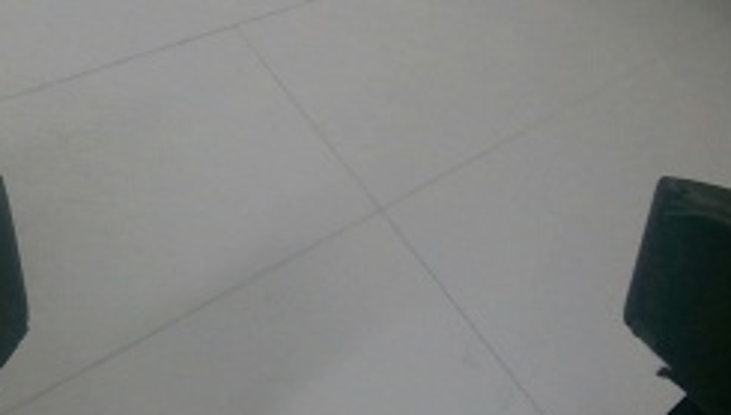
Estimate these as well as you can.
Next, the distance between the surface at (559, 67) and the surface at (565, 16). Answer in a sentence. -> The straight-line distance between the surface at (559, 67) and the surface at (565, 16) is 3.6 centimeters.
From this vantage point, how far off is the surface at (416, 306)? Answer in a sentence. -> The surface at (416, 306) appears at a camera distance of 21.0 centimeters.
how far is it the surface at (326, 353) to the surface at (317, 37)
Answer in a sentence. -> In the real scene, the surface at (326, 353) and the surface at (317, 37) are separated by 13.0 centimeters, point to point.
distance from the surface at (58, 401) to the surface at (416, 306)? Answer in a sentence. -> A string stretched from the surface at (58, 401) to the surface at (416, 306) would measure 11.1 centimeters.
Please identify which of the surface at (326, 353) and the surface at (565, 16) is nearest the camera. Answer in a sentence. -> Depth-wise, of the surface at (326, 353) and the surface at (565, 16), the nearer is the surface at (326, 353).
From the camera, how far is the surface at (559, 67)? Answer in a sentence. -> As far as I can tell, the surface at (559, 67) is 29.9 centimeters from the camera.
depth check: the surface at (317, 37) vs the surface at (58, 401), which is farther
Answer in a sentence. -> Between the surface at (317, 37) and the surface at (58, 401), the greater distance from the camera belongs to the surface at (317, 37).
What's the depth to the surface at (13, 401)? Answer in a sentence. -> From where the picture was taken, the surface at (13, 401) is about 15.2 centimeters away.
